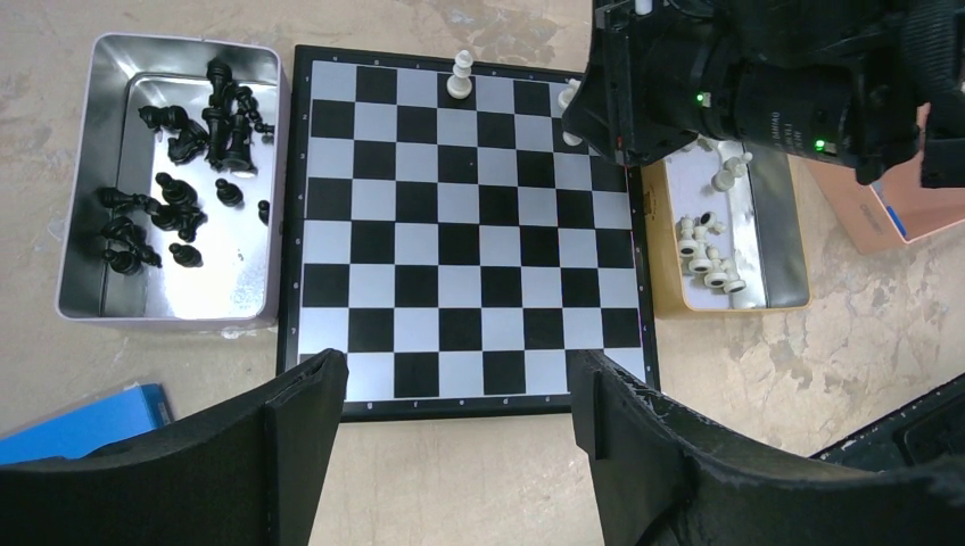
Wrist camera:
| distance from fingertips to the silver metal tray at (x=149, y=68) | 360 mm |
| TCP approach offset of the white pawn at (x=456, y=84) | 288 mm |
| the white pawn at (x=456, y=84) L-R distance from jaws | 18 mm left |
